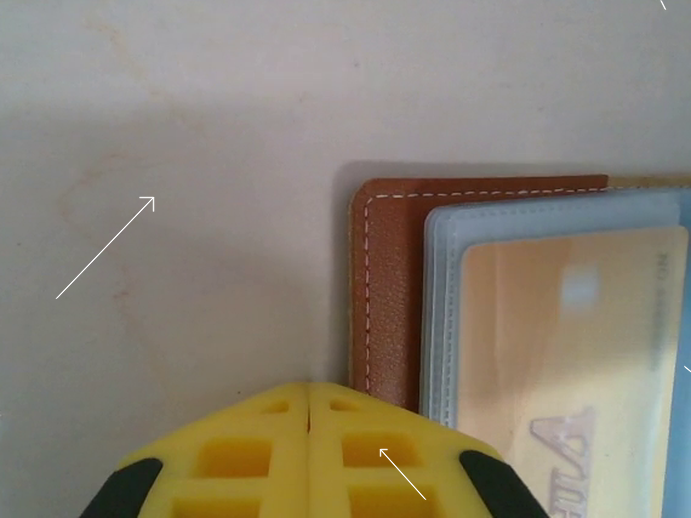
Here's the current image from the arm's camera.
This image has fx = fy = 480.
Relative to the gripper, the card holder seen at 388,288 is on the right.
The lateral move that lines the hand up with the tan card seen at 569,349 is five centimetres to the right.
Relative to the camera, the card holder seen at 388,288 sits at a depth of eight centimetres.
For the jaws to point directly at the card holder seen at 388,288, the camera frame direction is up.
